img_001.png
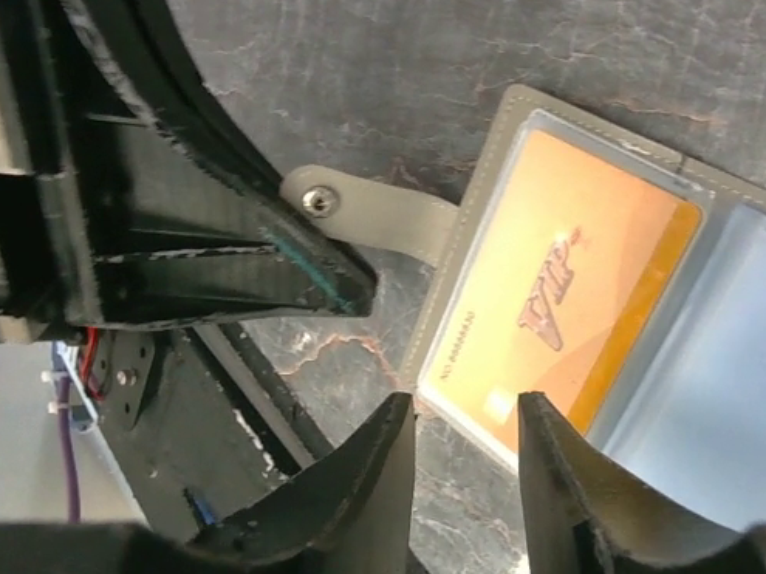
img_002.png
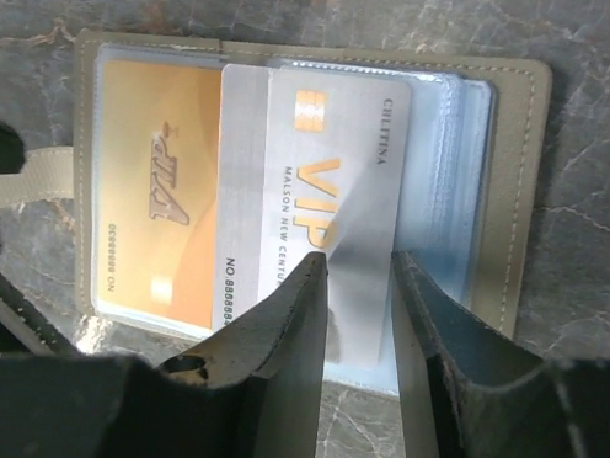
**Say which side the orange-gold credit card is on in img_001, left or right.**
Right.

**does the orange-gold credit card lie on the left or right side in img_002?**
Left.

